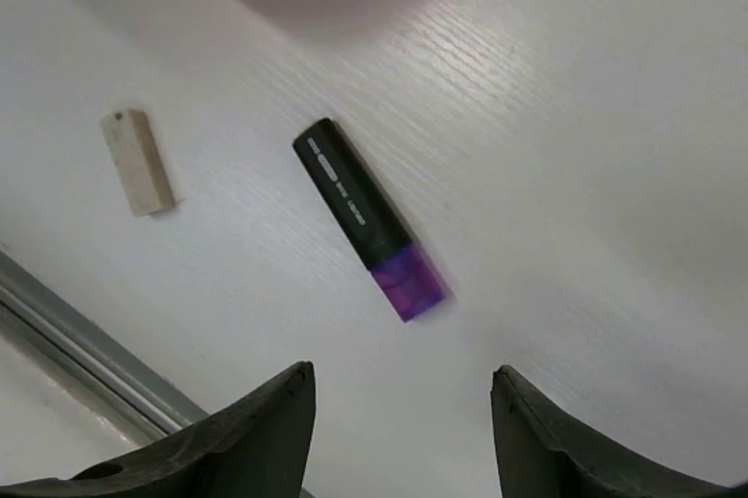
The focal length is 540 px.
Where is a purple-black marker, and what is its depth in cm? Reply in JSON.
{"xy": [378, 235], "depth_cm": 25.9}
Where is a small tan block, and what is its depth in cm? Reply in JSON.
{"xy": [133, 152], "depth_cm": 28.4}
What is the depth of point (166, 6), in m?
0.267
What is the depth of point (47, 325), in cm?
35.1
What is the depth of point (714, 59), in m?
0.216
